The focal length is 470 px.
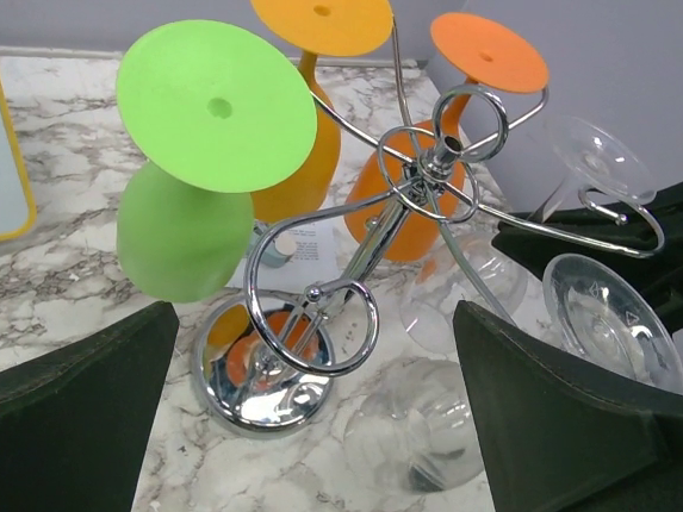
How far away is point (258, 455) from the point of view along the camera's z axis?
43.4 cm

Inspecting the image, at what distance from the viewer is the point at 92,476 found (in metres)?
0.097

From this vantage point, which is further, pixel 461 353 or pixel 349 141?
pixel 349 141

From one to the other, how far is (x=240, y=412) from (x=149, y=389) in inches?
13.02

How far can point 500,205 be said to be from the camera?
767mm

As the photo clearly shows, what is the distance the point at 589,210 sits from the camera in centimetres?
27.6

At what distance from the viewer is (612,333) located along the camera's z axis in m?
0.225

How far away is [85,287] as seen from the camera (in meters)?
0.447

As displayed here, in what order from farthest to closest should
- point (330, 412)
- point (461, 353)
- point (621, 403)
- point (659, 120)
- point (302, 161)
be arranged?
point (659, 120), point (330, 412), point (302, 161), point (461, 353), point (621, 403)

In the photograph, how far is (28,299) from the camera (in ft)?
1.381

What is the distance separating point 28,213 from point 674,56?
750mm

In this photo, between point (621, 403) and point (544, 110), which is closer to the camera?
point (621, 403)

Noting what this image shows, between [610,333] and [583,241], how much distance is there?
61 mm

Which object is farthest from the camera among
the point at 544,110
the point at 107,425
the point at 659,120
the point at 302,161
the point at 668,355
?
the point at 544,110

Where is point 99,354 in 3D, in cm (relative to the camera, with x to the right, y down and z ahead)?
(-5.3, 2.1, 10.0)

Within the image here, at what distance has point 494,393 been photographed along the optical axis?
0.115 metres

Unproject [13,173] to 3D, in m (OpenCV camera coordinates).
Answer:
(-0.286, -0.072, 0.399)

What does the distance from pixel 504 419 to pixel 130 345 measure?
92 millimetres

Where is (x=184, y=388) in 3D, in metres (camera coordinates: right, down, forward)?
(-0.148, 0.125, 0.438)

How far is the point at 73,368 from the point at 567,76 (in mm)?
779

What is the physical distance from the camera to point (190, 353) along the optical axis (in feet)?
1.496

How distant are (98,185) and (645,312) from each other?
51.0cm

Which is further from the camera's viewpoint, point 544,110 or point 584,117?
point 544,110
